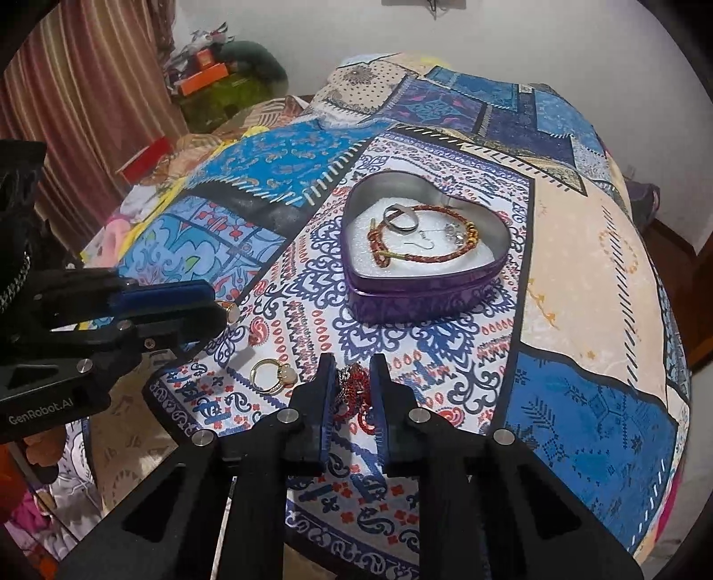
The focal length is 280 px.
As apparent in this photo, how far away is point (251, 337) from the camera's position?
0.147 m

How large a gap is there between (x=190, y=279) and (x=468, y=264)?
18.8 cm

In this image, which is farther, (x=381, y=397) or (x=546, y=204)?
(x=546, y=204)

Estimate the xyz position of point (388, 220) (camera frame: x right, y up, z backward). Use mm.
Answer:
(24, 43, -156)

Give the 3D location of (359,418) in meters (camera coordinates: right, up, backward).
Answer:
(0.005, -0.054, -0.112)

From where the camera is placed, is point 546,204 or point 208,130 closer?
point 546,204

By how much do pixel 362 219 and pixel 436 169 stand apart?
0.124m

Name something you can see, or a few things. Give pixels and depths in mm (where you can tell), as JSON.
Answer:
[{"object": "red-gold braided bracelet", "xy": [427, 256]}, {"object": "curtain", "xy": [89, 89]}, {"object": "pale stone", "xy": [272, 374], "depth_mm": 133}, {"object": "purple heart-shaped tin", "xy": [401, 304], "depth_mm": 127}, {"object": "gold ring", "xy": [229, 307]}, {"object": "silver ring", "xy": [401, 219]}]

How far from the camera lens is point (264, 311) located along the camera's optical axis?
0.508 feet

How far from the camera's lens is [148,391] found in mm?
122

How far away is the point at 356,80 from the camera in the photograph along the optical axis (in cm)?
48.8

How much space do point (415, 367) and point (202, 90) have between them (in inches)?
68.18

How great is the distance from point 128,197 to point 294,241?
0.890 metres

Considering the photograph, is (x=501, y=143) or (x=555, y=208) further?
(x=501, y=143)

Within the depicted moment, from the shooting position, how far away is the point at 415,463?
63 millimetres

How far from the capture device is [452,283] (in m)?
0.121

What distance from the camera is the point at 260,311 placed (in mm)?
155

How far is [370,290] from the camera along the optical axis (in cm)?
12.1
